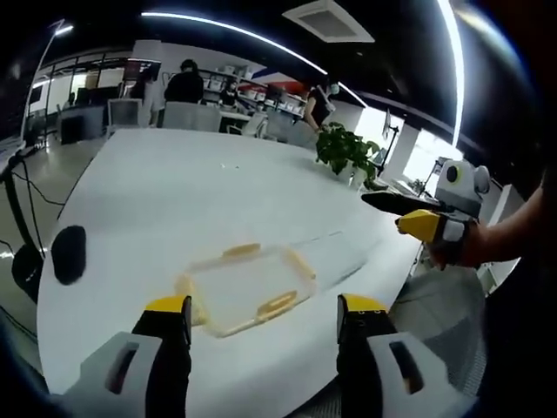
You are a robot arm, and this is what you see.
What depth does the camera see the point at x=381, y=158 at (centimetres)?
223.7 centimetres
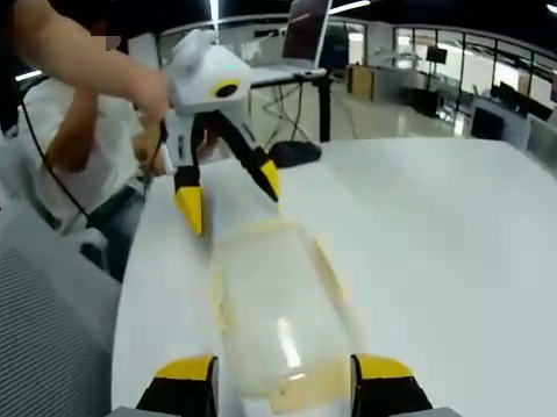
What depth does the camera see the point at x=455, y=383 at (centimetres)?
12.3 centimetres
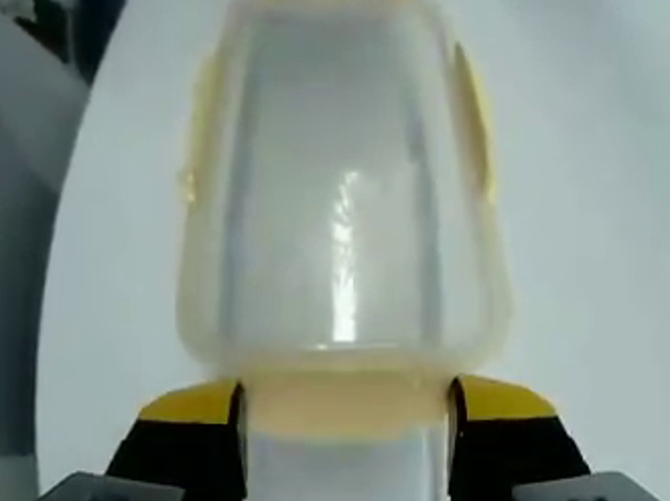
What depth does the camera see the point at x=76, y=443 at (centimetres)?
19.5 centimetres
